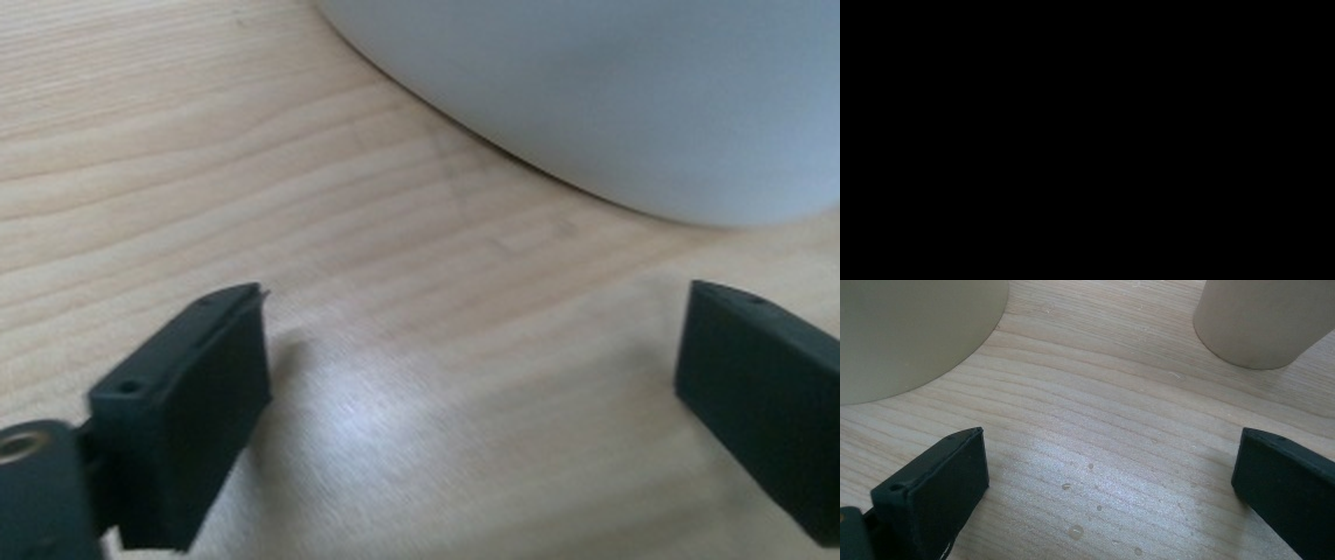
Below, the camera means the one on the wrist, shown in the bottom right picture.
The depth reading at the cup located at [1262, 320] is 98 mm.
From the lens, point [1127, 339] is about 129 mm away.
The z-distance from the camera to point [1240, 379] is 118 mm.
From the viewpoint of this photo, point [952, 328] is 110 mm away.
